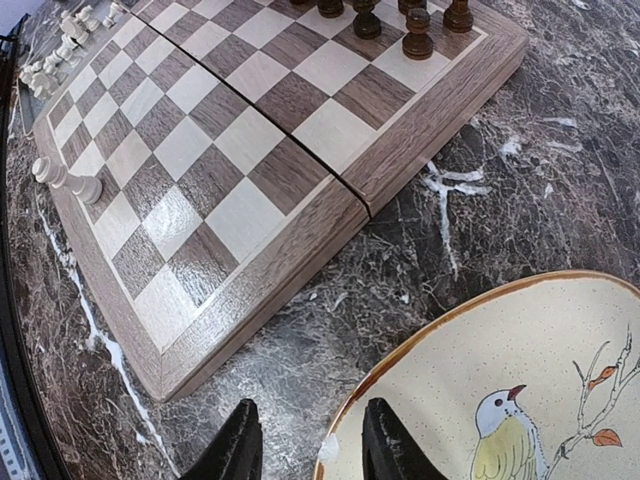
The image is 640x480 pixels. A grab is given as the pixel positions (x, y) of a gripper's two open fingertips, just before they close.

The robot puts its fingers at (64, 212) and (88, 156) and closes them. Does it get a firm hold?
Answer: Yes

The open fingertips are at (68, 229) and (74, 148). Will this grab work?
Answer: Yes

